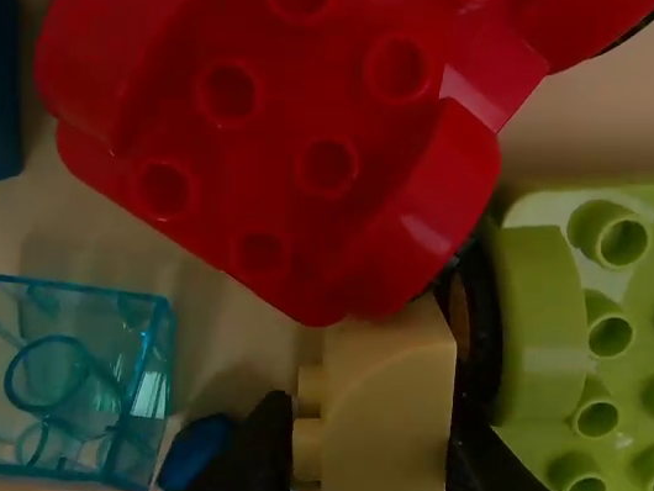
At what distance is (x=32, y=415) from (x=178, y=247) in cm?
3.8

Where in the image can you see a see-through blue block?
(67, 383)

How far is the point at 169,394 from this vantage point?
10.7 centimetres

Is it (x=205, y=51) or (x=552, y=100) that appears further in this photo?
(x=552, y=100)

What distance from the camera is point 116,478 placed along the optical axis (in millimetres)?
82

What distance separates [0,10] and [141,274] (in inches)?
2.02

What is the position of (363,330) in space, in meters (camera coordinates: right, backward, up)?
(0.006, -0.077, -0.013)

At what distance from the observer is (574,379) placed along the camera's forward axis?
72 mm

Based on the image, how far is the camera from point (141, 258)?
99 mm

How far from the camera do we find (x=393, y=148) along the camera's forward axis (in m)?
0.066

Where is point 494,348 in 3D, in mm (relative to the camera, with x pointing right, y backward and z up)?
(27, -76, -17)

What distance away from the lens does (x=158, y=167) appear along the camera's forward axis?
0.069 m

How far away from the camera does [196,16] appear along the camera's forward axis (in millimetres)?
60

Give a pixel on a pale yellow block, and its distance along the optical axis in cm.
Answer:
[388,420], 7.1 cm

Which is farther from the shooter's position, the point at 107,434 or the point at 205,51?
the point at 107,434

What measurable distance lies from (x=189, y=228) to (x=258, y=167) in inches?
0.55

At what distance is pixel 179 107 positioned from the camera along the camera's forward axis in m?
0.067

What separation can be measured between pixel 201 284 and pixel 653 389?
0.291 ft
